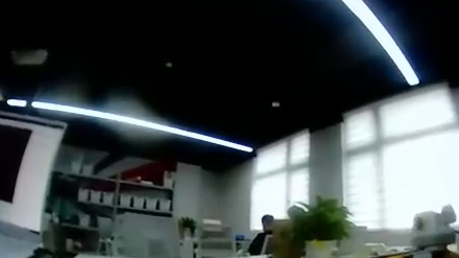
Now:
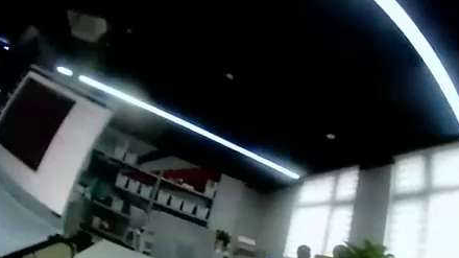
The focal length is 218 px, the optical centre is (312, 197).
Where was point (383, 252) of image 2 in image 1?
[336, 205]
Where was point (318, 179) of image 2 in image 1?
[271, 148]
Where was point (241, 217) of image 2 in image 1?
[203, 201]
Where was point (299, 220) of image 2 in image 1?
[259, 192]
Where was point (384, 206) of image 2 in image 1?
[338, 163]
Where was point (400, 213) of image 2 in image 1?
[354, 168]
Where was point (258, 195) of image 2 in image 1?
[215, 176]
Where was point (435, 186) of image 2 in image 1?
[386, 137]
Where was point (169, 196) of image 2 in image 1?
[131, 198]
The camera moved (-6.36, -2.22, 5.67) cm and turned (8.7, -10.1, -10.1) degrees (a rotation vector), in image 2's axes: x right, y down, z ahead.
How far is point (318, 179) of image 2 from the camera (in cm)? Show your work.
Same point in image 1: (271, 148)
Lens distortion: small
With the camera's turn undone = (271, 148) rotated by (-8.7, 10.1, 10.1) degrees = (316, 179)
Parallax in x = 316 - 318 = -2 px, too small to triangulate
Depth by eye ~ 451.2 cm
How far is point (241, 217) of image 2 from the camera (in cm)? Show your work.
Same point in image 1: (203, 201)
Lens distortion: too large to triangulate
Depth by eye ~ 538.0 cm
